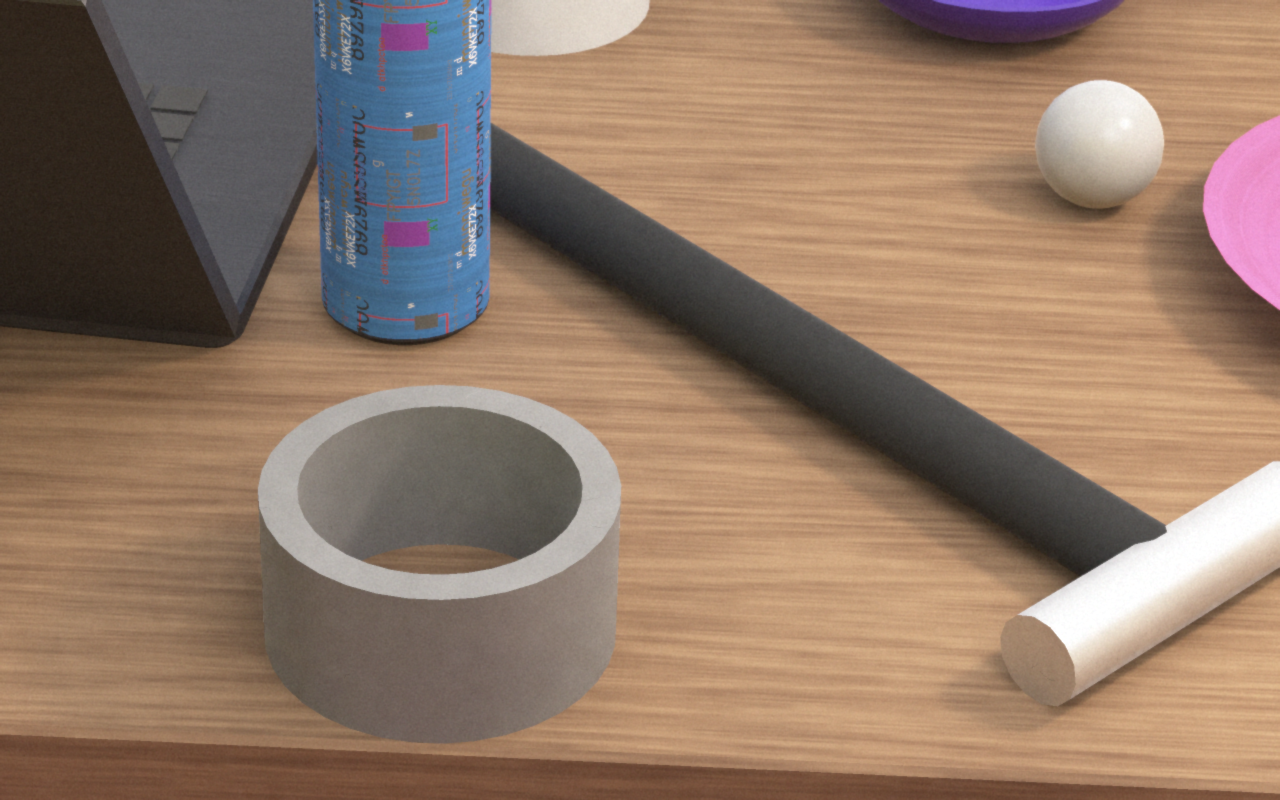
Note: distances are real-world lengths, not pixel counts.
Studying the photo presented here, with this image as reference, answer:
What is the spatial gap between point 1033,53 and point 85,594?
44.8cm

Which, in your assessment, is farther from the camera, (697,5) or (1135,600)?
(697,5)

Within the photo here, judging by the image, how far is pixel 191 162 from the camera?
3.419 feet

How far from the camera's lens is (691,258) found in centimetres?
97.7

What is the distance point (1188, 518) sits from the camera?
874 millimetres

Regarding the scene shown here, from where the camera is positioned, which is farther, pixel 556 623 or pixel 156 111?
pixel 156 111

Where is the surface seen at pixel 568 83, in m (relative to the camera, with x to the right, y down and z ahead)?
(-0.026, -0.113, 1.120)

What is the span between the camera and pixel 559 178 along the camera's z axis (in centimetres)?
101.5

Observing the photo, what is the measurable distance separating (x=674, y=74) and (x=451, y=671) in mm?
375

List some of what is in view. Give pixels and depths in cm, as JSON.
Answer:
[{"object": "ball", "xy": [1099, 144], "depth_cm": 103.2}]

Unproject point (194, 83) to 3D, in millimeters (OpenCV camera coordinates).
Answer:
(-155, -110, 1086)

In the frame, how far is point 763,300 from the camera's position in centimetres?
95.9

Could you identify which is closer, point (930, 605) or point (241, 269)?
point (930, 605)

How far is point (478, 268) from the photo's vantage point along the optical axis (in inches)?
38.33

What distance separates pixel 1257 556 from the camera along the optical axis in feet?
2.863

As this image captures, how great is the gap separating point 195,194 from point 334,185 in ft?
0.300

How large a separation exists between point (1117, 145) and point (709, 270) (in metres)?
0.155

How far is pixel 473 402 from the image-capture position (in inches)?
34.20
